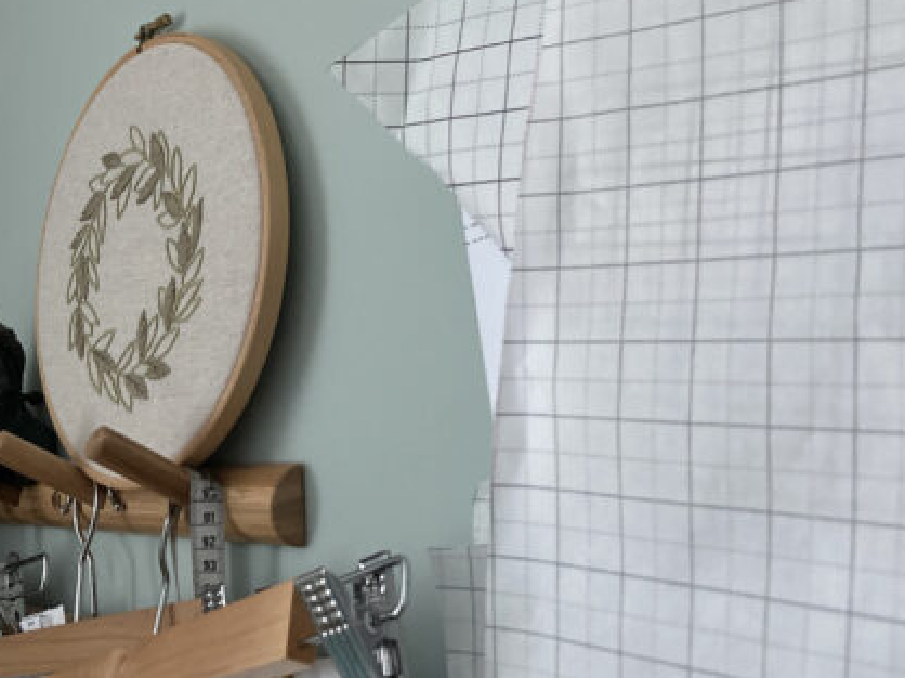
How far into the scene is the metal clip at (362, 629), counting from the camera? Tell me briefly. Depth: 59.2 cm.
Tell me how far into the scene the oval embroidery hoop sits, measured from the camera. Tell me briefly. 76.5 cm from the camera.
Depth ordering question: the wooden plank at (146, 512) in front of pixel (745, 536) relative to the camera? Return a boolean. False
